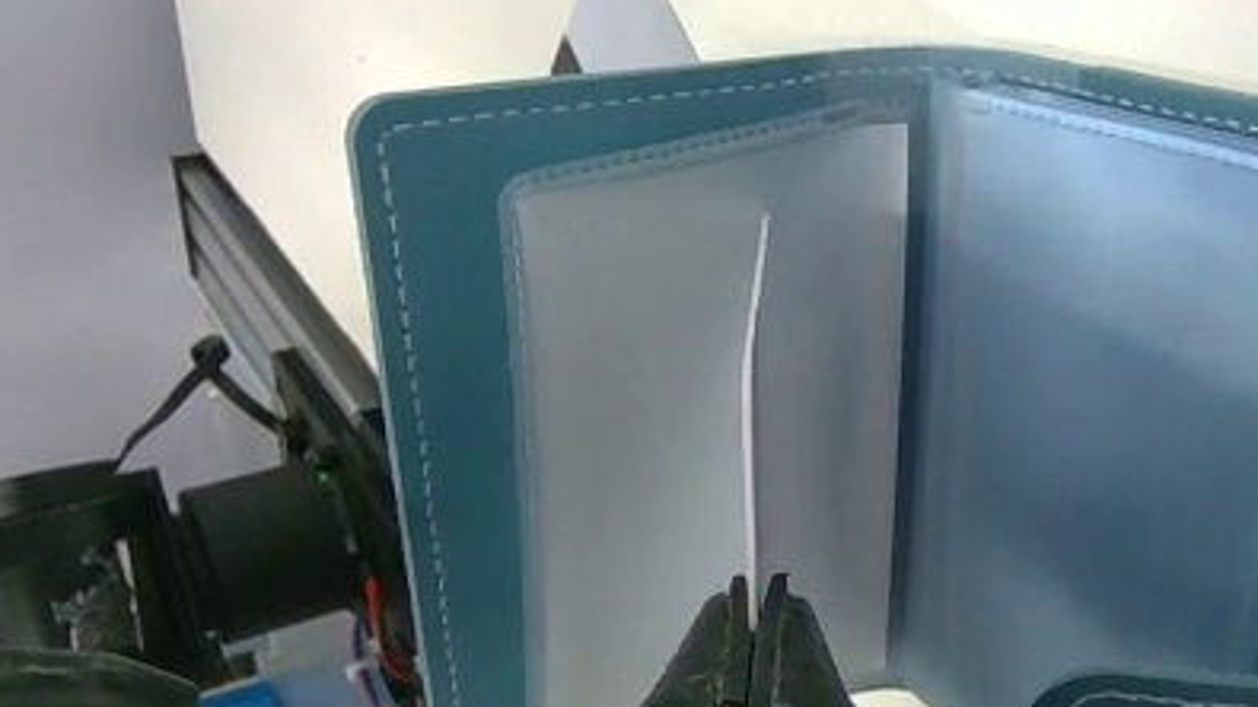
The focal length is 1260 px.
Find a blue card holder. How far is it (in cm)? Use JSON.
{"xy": [1106, 383], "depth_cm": 14.8}
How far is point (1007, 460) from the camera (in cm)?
16.6
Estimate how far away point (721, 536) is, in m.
0.17
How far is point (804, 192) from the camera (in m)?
0.16
